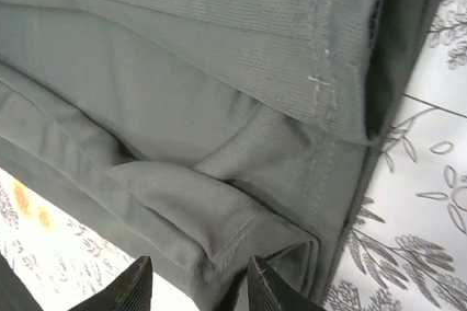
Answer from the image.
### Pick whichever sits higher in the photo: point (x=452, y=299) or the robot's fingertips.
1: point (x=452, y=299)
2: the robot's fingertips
2: the robot's fingertips

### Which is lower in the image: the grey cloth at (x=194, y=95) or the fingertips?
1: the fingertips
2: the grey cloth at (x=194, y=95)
1: the fingertips

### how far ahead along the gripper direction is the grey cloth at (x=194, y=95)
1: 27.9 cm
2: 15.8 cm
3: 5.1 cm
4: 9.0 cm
4: 9.0 cm

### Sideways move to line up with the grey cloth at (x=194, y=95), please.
Left: 0.3 cm

